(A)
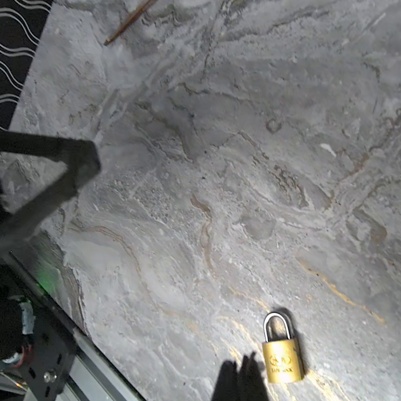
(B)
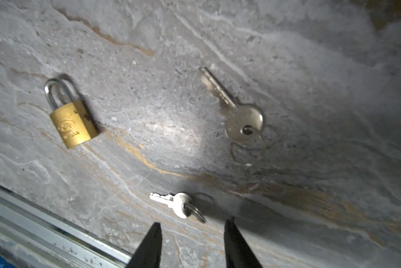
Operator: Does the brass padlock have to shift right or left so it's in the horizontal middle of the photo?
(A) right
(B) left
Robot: A
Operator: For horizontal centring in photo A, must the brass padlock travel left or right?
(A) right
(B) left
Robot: B
